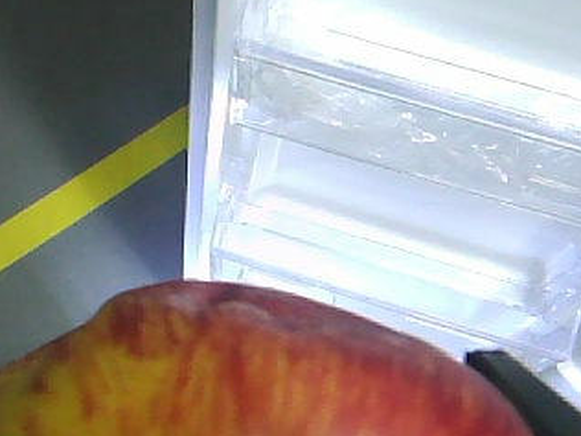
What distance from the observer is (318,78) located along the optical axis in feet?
1.371

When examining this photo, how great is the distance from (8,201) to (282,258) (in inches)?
22.81

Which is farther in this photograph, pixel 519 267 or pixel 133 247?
pixel 133 247

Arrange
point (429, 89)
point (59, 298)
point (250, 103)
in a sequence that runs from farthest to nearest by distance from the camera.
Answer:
point (59, 298)
point (250, 103)
point (429, 89)

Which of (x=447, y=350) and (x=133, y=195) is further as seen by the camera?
(x=133, y=195)

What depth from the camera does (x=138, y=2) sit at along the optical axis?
1.323m

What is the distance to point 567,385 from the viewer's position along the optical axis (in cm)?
106.6

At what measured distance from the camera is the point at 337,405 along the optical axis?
8.6 centimetres

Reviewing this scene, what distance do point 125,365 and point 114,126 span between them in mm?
1180

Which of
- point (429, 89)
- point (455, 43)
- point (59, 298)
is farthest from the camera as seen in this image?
point (59, 298)

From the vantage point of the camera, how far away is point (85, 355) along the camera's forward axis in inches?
3.51

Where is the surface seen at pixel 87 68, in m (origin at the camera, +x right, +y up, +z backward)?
(-0.289, 0.213, -1.268)

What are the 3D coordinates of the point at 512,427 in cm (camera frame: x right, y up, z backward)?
(2.2, -2.1, -9.6)

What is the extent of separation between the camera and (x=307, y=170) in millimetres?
678

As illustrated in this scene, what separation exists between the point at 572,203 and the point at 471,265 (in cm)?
27.6

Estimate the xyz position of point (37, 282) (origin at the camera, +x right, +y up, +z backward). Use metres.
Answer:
(-0.320, -0.081, -1.135)

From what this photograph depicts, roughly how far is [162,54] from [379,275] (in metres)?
0.676

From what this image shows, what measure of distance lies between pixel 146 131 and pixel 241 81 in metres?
0.820

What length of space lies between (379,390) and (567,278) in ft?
2.109

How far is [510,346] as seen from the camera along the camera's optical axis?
28.42 inches

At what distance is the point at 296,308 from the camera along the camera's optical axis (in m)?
0.100

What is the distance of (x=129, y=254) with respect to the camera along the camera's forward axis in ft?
3.813
